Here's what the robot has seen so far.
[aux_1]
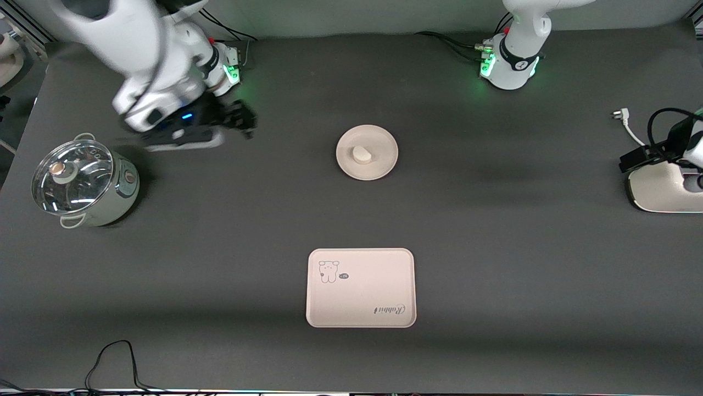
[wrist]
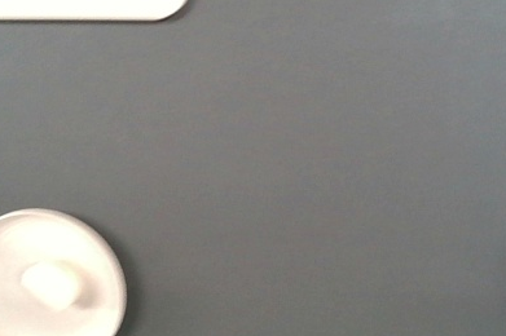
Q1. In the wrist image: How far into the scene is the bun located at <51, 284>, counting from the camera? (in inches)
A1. ~22.2 inches

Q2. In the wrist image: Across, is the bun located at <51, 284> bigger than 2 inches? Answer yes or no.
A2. yes

